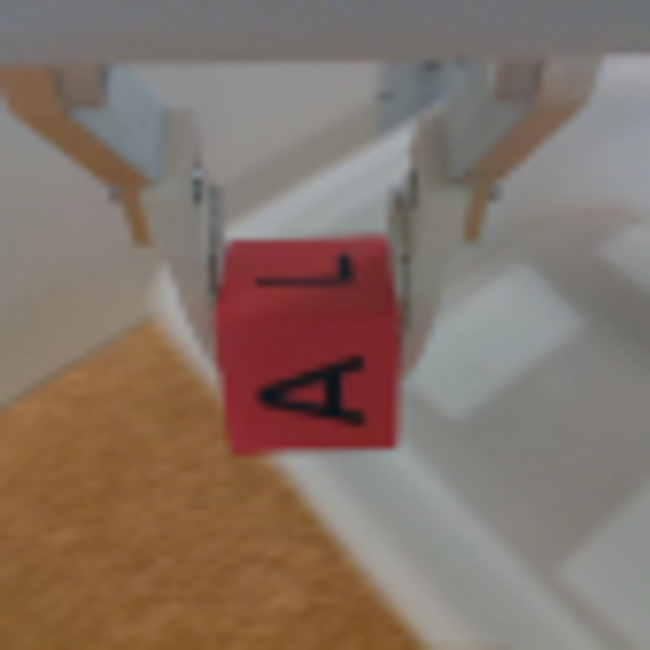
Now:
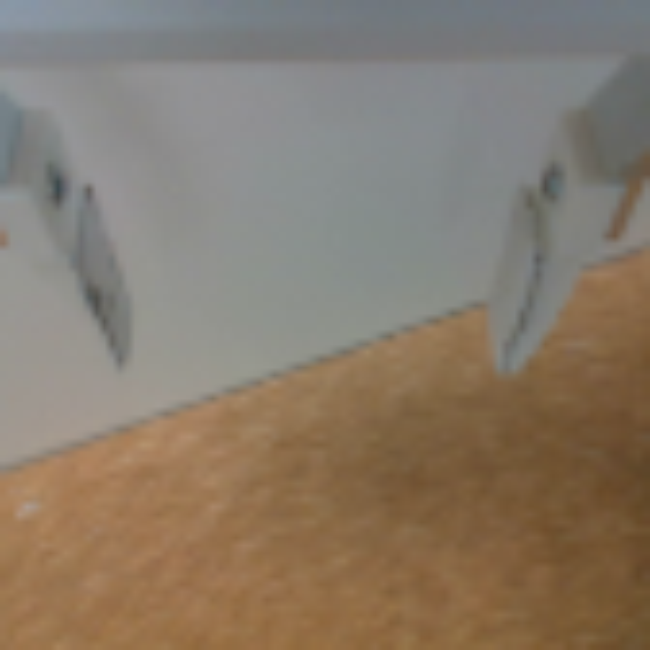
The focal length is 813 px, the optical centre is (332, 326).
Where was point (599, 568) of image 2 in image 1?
out of view
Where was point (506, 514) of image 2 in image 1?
out of view
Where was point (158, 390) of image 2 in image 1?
out of view
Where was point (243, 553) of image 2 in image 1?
out of view
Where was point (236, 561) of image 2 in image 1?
out of view
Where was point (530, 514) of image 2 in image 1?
out of view
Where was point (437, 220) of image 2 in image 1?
out of view
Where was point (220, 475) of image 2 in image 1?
out of view
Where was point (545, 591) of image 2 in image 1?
out of view
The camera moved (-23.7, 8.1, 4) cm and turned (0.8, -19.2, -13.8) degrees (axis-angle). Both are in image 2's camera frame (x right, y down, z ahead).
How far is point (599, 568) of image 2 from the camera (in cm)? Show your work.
In image 1: out of view, so can't triangulate
Depth by eye ≈ 29.5 cm
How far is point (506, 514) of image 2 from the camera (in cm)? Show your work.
In image 1: out of view, so can't triangulate
Depth by eye ≈ 31.1 cm
